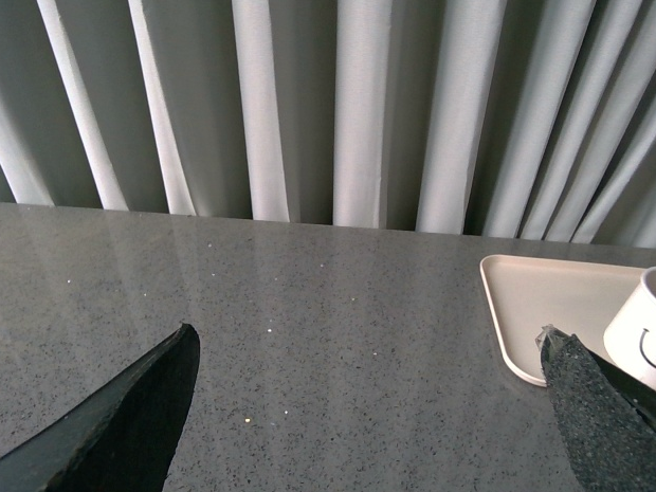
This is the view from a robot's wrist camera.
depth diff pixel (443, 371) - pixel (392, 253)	-19 centimeters
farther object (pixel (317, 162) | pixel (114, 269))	pixel (317, 162)
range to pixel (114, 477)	7 centimeters
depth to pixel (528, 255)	60 centimeters
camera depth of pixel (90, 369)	40 centimeters
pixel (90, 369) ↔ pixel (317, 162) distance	40 centimeters
